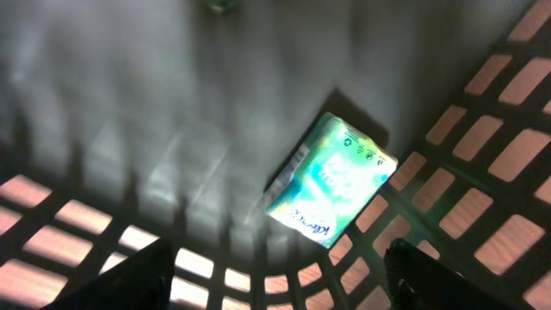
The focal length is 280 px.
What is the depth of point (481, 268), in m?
0.121
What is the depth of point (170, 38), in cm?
15.6
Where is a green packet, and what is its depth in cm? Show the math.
Pixel: (337, 170)
Endpoints: (294, 229), (364, 135)
Span in the image = √((364 − 294)² + (229 − 135)²) = 117 px
Physical span ≈ 7.1 cm
Distance from the camera = focal length × physical span / span in the image = 280 × 7.1 / 117 = 17.0 cm
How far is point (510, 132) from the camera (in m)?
0.136
